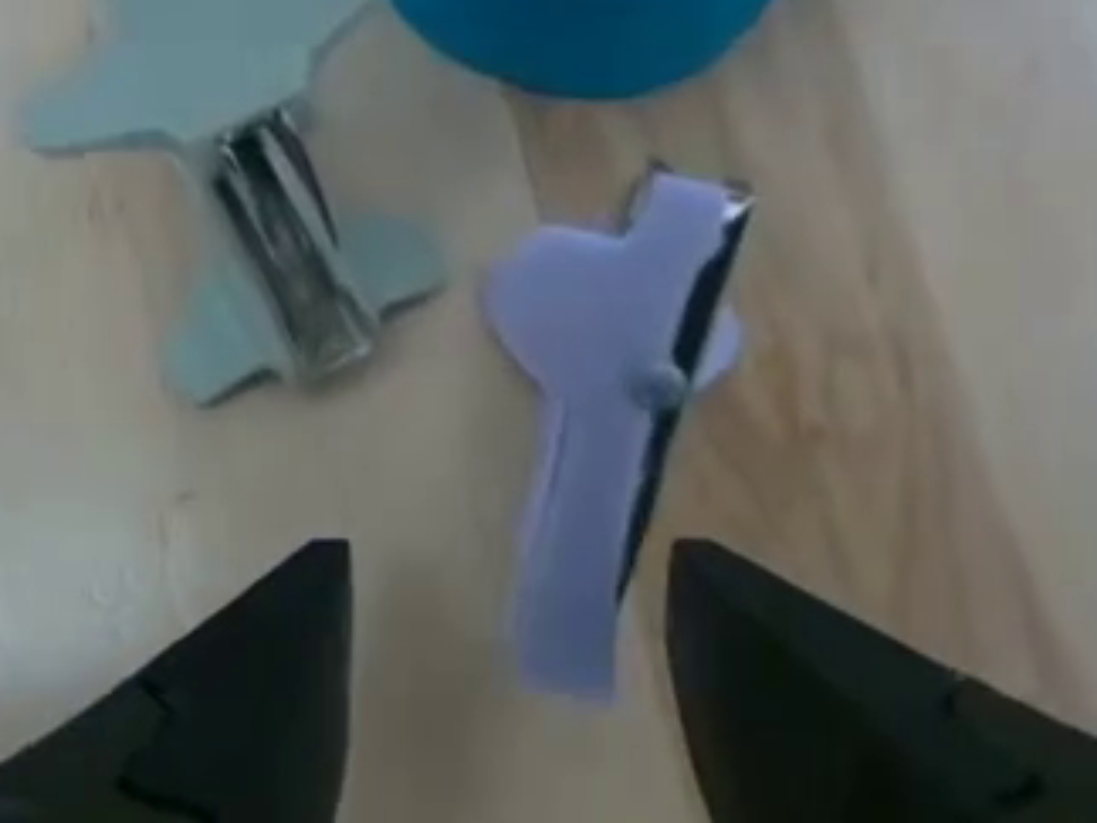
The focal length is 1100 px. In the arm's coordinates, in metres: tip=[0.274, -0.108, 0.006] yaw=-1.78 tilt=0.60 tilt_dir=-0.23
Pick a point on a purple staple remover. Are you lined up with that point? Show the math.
Purple staple remover: pixel (614, 435)
Where the gripper would land if it went straight down: (518, 584)
Error right in the image ≈ 0.008 m
Error up in the image ≈ 0.013 m
Image right, in the arm's axes = (cos(yaw), sin(yaw)) = (cos(-1.78), sin(-1.78)) = (-0.208, -0.978)
Image up, in the arm's axes = (-sin(yaw), cos(yaw)) = (0.978, -0.208)
Move = error right × image right + error up × image up = 0.008 × (-0.208, -0.978) + 0.013 × (0.978, -0.208) = (0.011, -0.011) m
New position = tip + move = (0.274, -0.108) + (0.011, -0.011) = (0.285, -0.119) m
Distance to move = √(0.011² + (-0.011)²) = 0.016 m
Lined up (within 0.02 m)? 0.016 < 0.02, so yes
